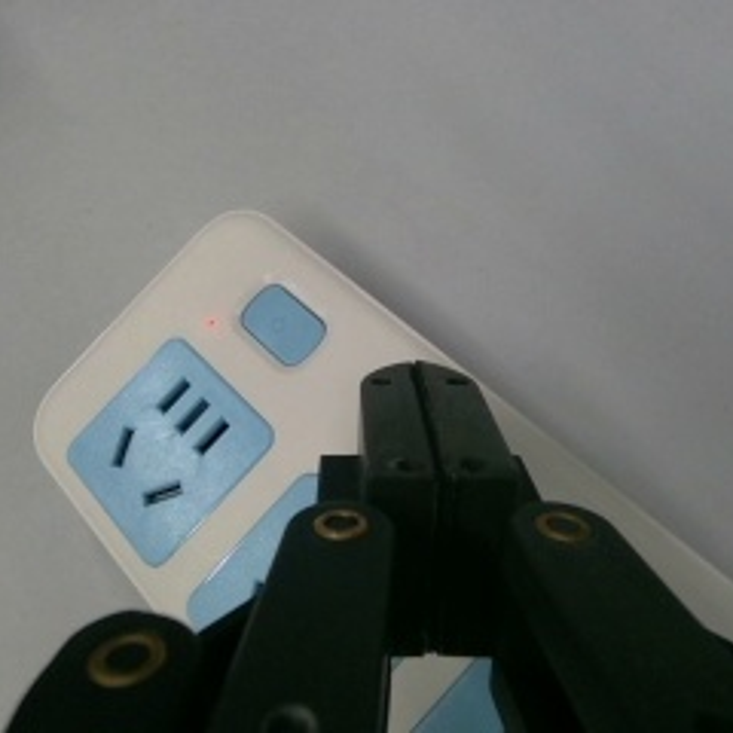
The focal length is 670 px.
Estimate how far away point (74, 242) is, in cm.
19.4
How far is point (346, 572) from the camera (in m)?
0.062
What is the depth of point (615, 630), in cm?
5.4
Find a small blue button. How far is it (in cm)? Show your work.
Pixel: (285, 325)
Opposite edges: (264, 347), (301, 302)
Span in the image = sqrt((301 - 264)**2 + (347 - 302)**2) = 58 px
Real span ~ 1.1 cm
Depth = focal length * real span / span in the image = 670 * 1.1 / 58 = 12.7 cm
